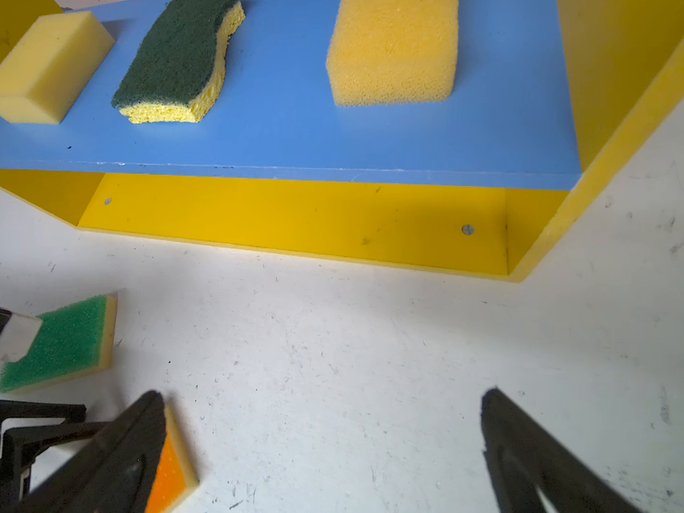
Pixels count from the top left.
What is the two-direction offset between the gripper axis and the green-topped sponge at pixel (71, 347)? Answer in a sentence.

Aligning the claw with the green-topped sponge at pixel (71, 347) in the gripper's frame takes 24.8 centimetres to the left and 16.2 centimetres down.

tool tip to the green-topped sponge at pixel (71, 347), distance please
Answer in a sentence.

Distance is 34.4 centimetres.

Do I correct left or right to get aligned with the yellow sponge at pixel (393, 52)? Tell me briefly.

My answer: right.

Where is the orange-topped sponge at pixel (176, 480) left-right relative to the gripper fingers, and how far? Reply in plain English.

Roughly 11.2 centimetres to the left for the orange-topped sponge at pixel (176, 480).

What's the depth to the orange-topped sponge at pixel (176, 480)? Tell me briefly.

Somewhere near 24.9 centimetres.

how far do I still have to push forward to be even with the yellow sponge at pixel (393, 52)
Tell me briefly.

Around 12.8 centimetres to go.

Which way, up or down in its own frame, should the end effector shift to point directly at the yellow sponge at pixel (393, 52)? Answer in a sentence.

In the gripper's frame, pointing straight at the yellow sponge at pixel (393, 52) requires the gripper to move up.

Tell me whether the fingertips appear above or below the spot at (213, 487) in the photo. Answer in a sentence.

In the photo, the fingertips are above the spot at (213, 487).

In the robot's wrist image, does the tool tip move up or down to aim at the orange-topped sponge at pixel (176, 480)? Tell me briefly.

In the picture, down.

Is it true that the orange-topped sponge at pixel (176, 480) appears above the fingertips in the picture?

No.

